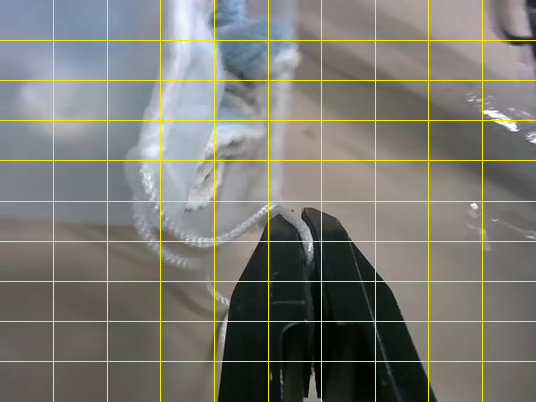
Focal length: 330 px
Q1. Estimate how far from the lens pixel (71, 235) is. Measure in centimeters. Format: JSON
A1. {"answer_cm": 12.6}

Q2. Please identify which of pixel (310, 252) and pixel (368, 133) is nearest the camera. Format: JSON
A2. {"answer": "pixel (310, 252)"}

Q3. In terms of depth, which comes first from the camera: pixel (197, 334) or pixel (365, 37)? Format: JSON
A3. {"answer": "pixel (197, 334)"}

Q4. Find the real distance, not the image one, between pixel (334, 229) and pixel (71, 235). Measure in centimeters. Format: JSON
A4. {"answer_cm": 10.4}

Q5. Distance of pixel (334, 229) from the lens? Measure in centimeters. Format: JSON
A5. {"answer_cm": 7.8}

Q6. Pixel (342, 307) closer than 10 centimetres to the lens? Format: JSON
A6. {"answer": true}

